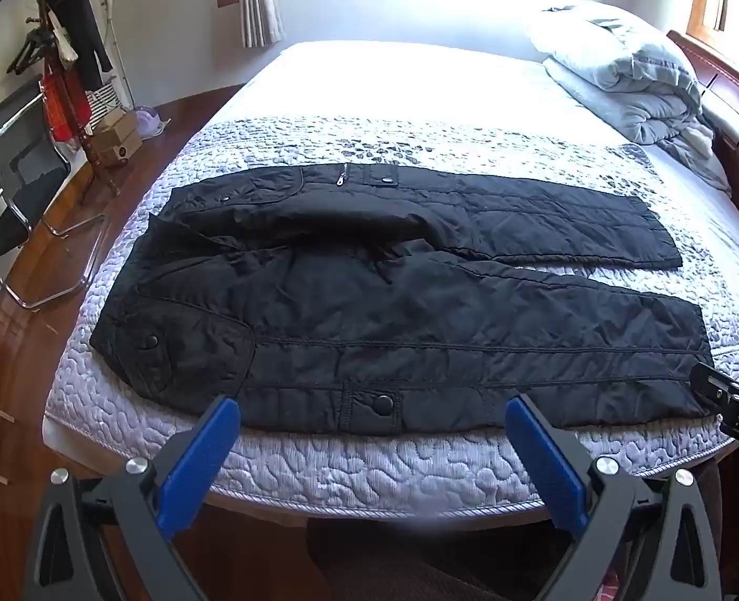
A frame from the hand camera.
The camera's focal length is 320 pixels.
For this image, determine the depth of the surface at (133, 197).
140 cm
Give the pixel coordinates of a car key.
The camera can't see the car key from here.
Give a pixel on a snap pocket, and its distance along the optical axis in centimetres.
(384, 405), 28 cm
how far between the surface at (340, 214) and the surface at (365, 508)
31 cm
